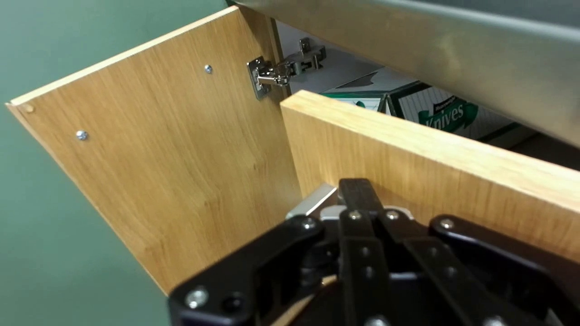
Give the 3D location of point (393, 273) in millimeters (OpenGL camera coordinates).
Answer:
(30, -33, -100)

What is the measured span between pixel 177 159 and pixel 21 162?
25.6 centimetres

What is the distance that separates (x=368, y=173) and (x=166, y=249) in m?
0.359

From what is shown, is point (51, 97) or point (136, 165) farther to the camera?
point (136, 165)

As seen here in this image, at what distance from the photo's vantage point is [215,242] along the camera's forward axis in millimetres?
505

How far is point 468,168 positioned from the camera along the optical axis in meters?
0.127

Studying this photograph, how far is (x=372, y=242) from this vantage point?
103 mm

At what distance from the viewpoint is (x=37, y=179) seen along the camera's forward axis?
1.637ft

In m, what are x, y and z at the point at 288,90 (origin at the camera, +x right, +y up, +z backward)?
(-0.006, 0.110, -0.496)

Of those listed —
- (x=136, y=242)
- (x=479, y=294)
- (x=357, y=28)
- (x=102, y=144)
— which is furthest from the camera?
(x=136, y=242)

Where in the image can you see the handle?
(313, 200)

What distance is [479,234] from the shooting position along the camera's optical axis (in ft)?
0.373

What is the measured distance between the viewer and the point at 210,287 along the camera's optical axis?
89 mm

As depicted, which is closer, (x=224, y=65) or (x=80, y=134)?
(x=80, y=134)

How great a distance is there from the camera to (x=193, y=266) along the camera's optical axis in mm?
487

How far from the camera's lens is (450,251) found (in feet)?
0.324

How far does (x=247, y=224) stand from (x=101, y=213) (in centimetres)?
23.1

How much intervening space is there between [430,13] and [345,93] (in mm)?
216
